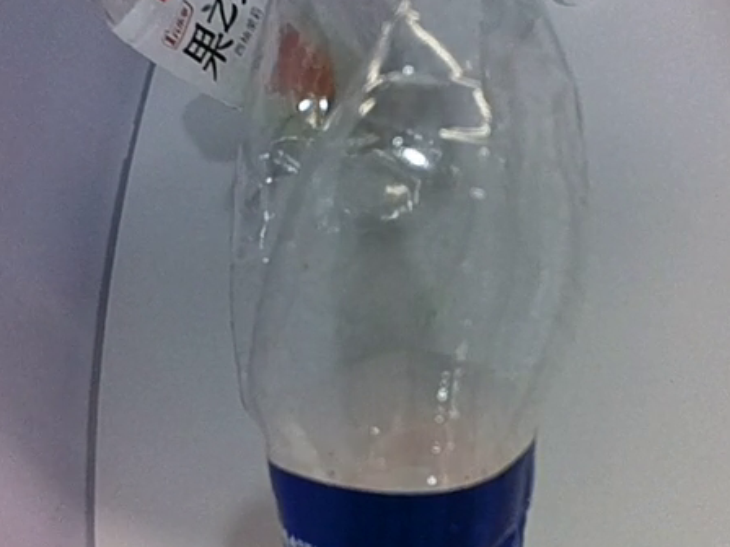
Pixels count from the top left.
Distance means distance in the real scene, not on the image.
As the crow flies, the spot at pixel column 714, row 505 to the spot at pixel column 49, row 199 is 60 cm.
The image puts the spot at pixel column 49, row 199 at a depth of 51 cm.
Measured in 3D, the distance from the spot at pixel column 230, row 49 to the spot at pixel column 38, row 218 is 34 cm.
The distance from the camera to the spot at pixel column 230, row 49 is 29 cm.
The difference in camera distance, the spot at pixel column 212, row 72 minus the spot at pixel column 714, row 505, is 9 cm.
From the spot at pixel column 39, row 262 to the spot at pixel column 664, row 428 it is 55 cm.
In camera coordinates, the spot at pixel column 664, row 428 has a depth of 22 cm.
